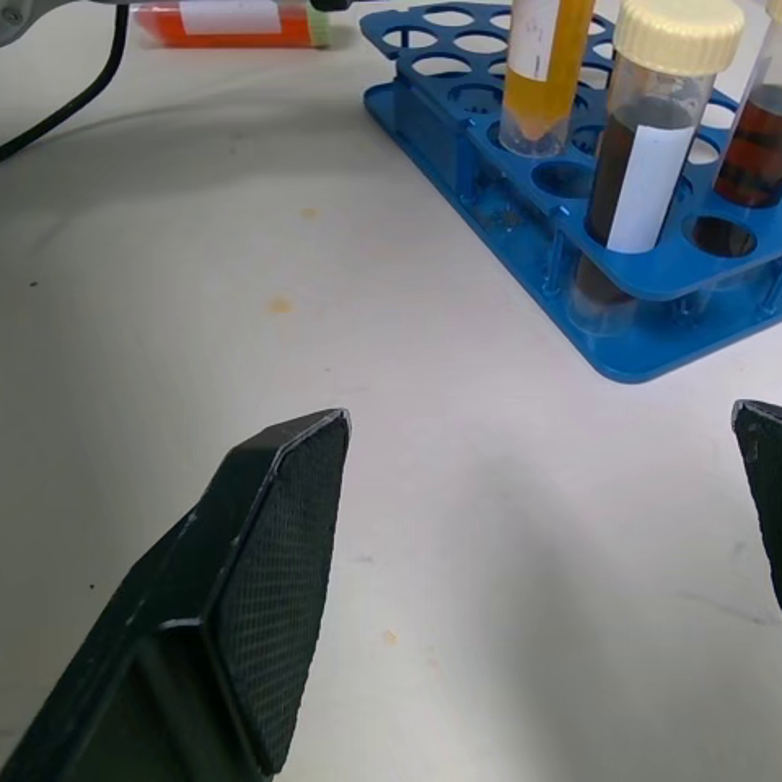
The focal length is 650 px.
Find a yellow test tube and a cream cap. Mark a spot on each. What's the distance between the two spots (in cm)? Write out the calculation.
Yellow test tube: at (549, 28), depth ~ 22.9 cm
Cream cap: at (670, 36), depth ~ 17.6 cm
Gap in the image plane ~ 4.2 cm
Depth gap = 22.9 - 17.6 = 5.3 cm
Straight-line distance = sqrt(gap in the image plane**2 + depth gap**2) = sqrt(4.2**2 + 5.3**2) = 6.8 cm
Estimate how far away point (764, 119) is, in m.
0.221
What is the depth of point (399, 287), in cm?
26.8
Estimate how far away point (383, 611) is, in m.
0.177
